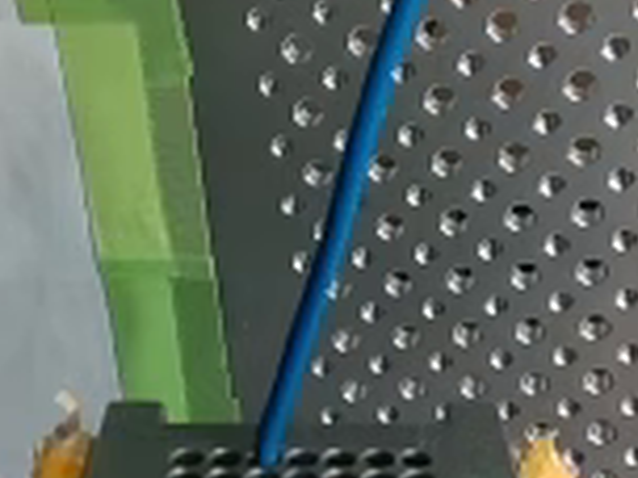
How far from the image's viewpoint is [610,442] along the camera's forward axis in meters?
0.418

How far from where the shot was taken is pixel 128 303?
1.397ft

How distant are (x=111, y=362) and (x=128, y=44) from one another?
4.64 inches

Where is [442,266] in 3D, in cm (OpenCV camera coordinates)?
(3.9, 0.9, 39.9)

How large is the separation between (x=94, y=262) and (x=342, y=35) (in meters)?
0.118

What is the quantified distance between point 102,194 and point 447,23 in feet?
0.408

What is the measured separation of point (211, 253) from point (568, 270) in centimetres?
11.4

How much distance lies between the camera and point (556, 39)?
1.188 ft

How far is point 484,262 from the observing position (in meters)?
0.396

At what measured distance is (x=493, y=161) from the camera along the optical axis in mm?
381

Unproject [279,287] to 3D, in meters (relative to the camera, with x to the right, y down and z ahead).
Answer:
(-0.013, 0.016, 0.413)

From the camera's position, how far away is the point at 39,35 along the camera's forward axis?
388mm

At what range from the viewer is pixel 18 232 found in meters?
0.425

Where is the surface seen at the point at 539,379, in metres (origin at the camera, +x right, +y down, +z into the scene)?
(0.072, 0.046, 0.416)

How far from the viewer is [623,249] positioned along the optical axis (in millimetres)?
389

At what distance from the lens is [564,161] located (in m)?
0.378
